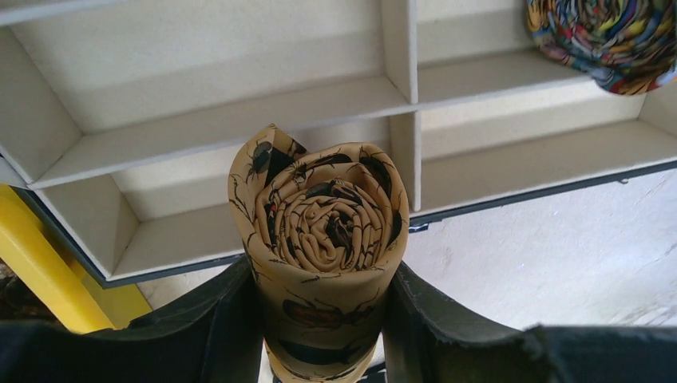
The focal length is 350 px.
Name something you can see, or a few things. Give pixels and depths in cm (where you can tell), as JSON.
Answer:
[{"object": "divided case", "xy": [199, 128], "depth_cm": 15.9}, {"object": "rolled tan tie", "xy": [319, 215]}]

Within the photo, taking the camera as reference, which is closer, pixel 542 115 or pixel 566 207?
pixel 542 115

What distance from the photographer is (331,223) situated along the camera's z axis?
11.6cm

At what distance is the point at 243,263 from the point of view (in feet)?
0.371

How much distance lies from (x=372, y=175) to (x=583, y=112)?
0.165m

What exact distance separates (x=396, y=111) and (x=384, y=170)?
1.31 inches

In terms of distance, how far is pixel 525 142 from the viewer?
0.217 m

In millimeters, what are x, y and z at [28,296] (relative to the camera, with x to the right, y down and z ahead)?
(-186, 61, 202)

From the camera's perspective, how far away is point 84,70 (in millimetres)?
158

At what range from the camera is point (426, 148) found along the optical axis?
210mm

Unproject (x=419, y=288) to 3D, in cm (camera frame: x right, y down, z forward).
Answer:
(2.1, 2.6, 9.3)

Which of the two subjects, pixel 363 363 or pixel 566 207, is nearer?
pixel 363 363

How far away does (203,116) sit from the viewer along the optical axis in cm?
17.0

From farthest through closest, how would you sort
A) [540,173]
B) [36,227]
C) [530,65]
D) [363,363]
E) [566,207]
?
[566,207], [540,173], [530,65], [36,227], [363,363]

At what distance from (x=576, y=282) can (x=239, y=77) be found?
347mm

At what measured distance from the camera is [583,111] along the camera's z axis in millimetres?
211

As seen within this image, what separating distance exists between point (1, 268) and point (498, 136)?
299 mm

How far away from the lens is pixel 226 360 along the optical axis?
8.1 cm
